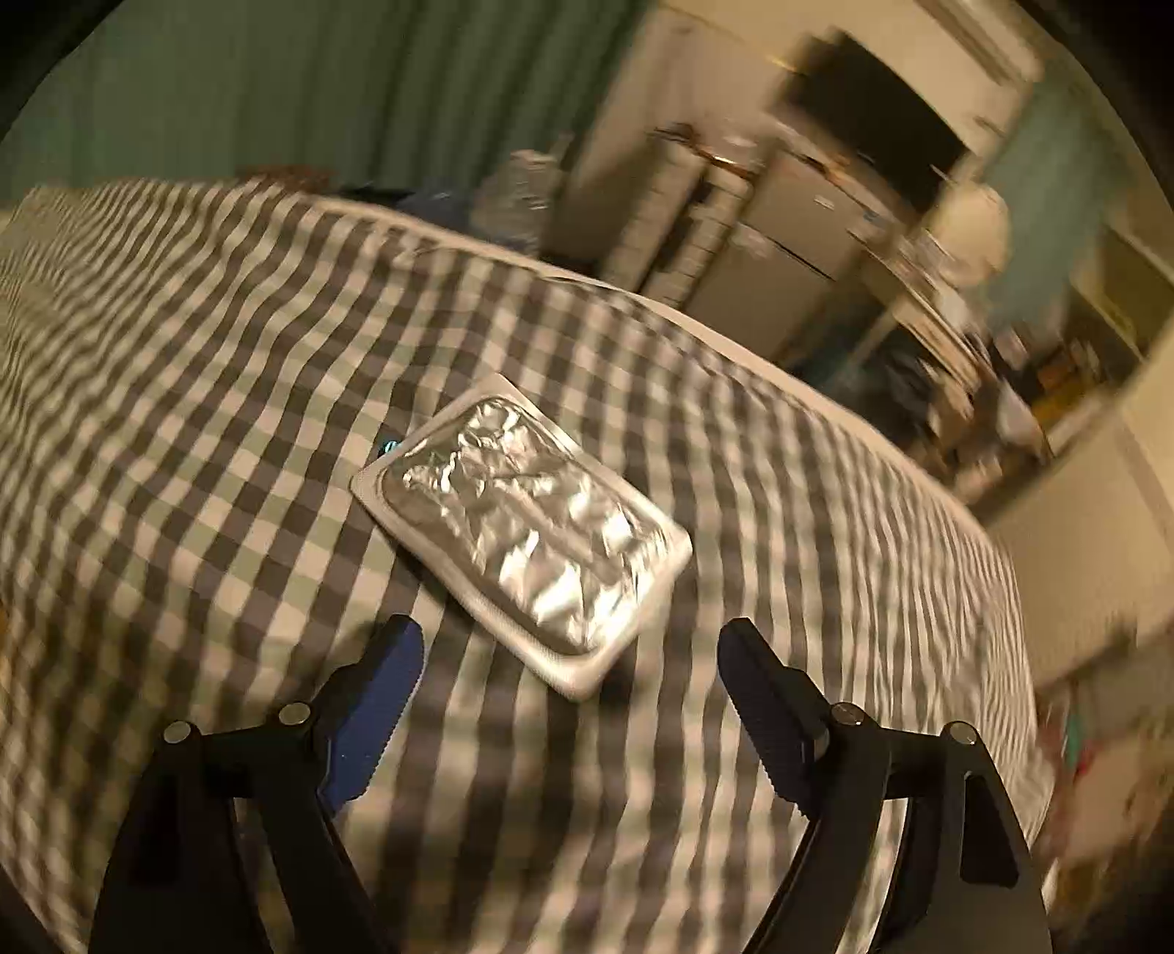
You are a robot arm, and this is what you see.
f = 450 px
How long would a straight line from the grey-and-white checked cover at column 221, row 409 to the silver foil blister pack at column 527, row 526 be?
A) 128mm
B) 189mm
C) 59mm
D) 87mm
A)
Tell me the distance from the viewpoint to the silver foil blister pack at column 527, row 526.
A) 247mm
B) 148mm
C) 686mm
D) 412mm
B)
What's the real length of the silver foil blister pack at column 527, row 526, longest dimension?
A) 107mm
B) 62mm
A)
